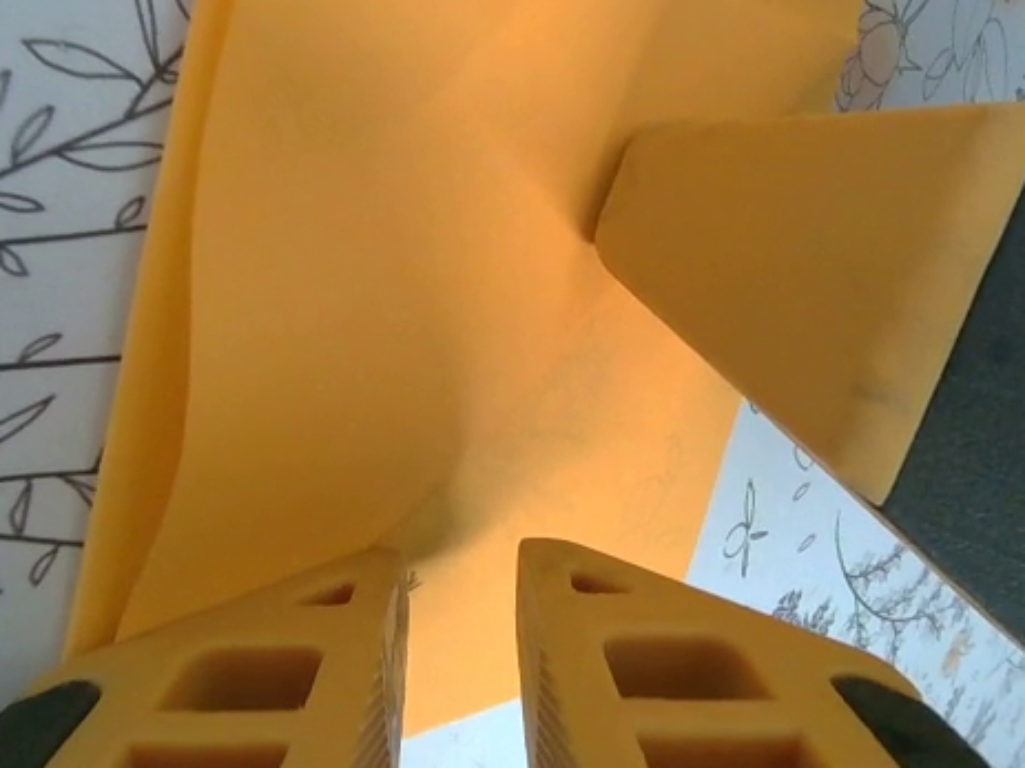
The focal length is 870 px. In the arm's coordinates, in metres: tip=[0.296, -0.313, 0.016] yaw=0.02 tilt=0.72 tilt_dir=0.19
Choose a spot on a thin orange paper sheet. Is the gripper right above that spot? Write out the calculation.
Thin orange paper sheet: pixel (388, 348)
Spot straight below the gripper: (430, 561)
Offset right in the picture: about -0.004 m
Offset up in the picture: about 0.028 m
Picture right, in the arm's axes = (cos(yaw), sin(yaw)) = (cos(0.02), sin(0.02)) = (1.000, 0.020)
Picture up, in the arm's axes = (-sin(yaw), cos(yaw)) = (-0.020, 1.000)
Move = offset right * picture right + offset up * picture up = -0.004 * (1.000, 0.020) + 0.028 * (-0.020, 1.000) = (-0.005, 0.028) m
Goal = tip + move = (0.296, -0.313) + (-0.005, 0.028) = (0.291, -0.285) m
Distance to move = sqrt((-0.005)^2 + 0.028^2) = 0.028 m
Lined up (within 0.02 m)? 0.028 >= 0.02, so no
